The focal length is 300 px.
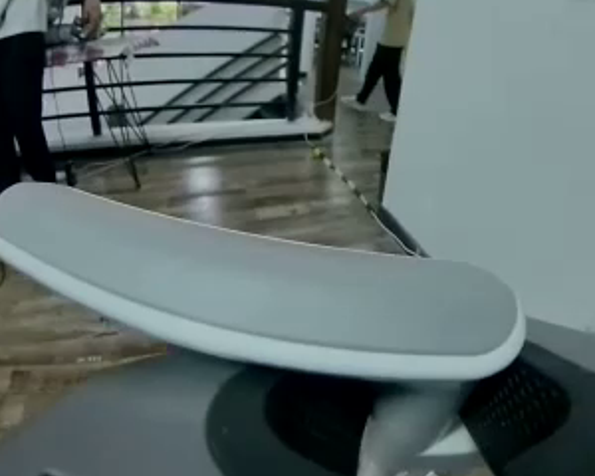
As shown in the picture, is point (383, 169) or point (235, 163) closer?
point (383, 169)

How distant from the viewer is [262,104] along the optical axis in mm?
2191

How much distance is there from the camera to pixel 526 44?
1.498 feet

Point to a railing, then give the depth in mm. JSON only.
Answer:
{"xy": [197, 66], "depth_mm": 1887}

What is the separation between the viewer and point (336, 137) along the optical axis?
223.6 centimetres

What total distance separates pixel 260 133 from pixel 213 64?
0.591 m

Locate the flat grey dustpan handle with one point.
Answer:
[256,294]

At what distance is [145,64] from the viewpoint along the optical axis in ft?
5.697

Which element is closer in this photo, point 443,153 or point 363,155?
point 443,153

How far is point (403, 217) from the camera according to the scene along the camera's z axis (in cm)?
119.0

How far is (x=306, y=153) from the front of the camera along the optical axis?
2010 mm

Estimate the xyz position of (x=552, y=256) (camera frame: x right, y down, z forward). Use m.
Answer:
(0.588, 0.080, 0.552)

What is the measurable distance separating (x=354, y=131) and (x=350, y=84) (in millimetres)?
2072

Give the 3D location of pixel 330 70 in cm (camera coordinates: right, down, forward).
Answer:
(18.0, -121.2, 197.6)

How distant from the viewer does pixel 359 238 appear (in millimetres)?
1314

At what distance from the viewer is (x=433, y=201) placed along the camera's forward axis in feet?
3.192

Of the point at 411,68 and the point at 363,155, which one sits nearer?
the point at 411,68

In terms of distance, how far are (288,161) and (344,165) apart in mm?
354

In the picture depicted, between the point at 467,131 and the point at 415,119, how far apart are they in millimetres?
275
